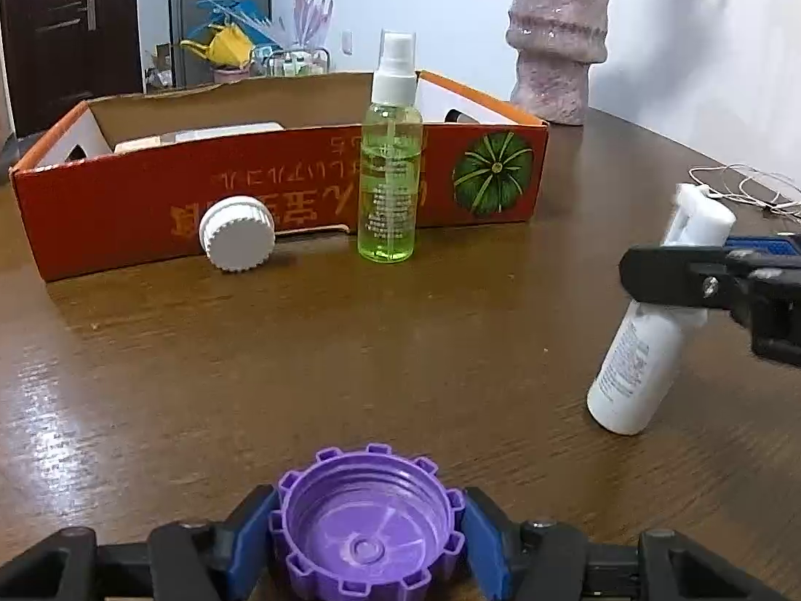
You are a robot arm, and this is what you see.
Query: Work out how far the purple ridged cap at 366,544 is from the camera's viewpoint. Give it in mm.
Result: Roughly 140 mm.
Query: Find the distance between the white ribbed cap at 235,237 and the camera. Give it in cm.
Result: 27.4 cm.
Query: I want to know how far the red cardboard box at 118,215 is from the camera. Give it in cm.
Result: Somewhere near 27.4 cm.
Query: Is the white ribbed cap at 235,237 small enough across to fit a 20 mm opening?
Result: No
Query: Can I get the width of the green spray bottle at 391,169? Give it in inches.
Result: 1.3 in or so.
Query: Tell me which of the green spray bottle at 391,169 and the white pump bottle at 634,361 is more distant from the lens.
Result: The green spray bottle is the more distant one.
